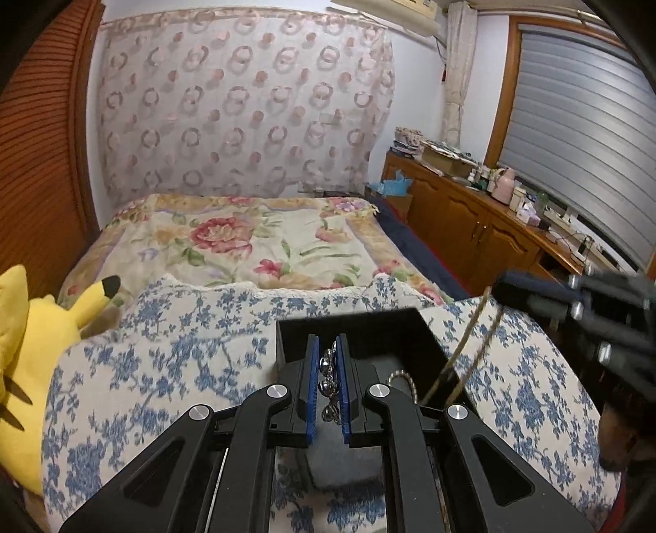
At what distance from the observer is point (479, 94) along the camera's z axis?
4.403 feet

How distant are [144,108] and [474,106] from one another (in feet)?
8.206

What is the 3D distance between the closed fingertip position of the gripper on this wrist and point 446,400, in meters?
0.117

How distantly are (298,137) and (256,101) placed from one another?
1.439 ft

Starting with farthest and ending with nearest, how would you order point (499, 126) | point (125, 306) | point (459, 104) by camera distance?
point (459, 104) > point (499, 126) > point (125, 306)

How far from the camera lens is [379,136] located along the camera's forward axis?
73.68 inches

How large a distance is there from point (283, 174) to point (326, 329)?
189.5 centimetres

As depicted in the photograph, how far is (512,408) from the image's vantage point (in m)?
0.200

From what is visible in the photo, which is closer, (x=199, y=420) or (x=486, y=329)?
(x=199, y=420)

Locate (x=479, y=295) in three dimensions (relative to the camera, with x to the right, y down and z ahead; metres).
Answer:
(0.915, 0.098, 1.320)

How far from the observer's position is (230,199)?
3.813ft

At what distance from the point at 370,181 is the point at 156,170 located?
179.4cm

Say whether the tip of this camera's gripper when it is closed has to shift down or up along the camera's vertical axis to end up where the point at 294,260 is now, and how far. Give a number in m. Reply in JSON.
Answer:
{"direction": "up", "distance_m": 0.098}

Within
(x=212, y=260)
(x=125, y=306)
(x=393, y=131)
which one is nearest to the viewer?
(x=125, y=306)

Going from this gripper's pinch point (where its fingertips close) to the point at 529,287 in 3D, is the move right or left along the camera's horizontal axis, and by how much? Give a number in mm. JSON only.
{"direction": "right", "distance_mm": 100}

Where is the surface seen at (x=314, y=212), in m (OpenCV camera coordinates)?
(-0.065, -0.317, 1.180)

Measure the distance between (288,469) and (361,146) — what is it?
2131 mm

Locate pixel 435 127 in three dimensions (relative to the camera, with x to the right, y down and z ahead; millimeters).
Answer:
(962, -1359, 1813)

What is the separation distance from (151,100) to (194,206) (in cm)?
107.5

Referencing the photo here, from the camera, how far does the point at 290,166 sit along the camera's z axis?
1.828 meters

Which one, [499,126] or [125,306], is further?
[499,126]

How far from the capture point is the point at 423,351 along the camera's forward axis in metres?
0.210

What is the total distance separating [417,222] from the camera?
1766mm

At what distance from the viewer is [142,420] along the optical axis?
0.470 feet

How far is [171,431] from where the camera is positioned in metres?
0.054

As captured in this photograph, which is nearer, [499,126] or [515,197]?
[515,197]

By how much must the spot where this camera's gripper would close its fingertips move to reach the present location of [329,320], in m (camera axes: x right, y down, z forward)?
(0.001, -0.002, 0.071)
